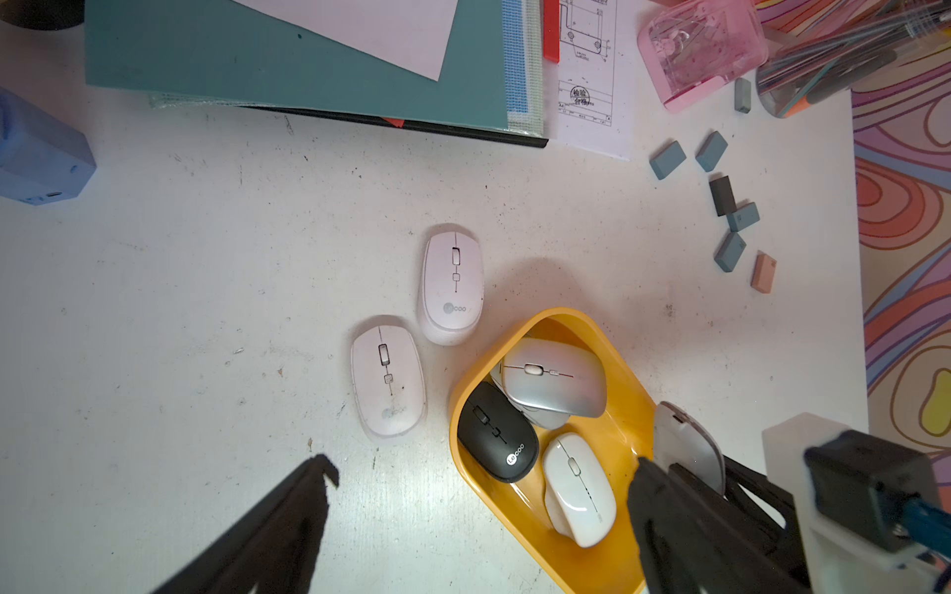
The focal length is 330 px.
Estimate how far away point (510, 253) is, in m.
0.346
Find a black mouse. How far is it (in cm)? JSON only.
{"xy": [497, 434], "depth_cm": 30.4}
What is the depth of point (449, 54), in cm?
29.2
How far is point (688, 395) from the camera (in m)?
0.409
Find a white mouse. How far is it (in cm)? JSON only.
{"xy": [579, 496], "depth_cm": 32.3}
